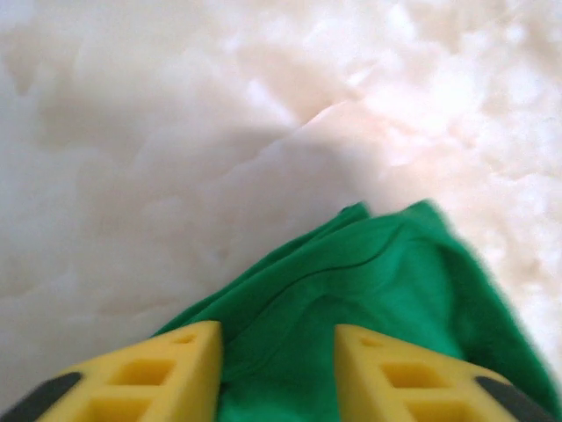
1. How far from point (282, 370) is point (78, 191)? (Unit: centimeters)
8.4cm
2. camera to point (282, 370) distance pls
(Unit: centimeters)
10.3cm
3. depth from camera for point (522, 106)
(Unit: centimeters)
18.7cm
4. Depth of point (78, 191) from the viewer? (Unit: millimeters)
108mm
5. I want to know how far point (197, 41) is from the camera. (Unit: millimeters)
127mm
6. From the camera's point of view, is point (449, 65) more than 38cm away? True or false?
false
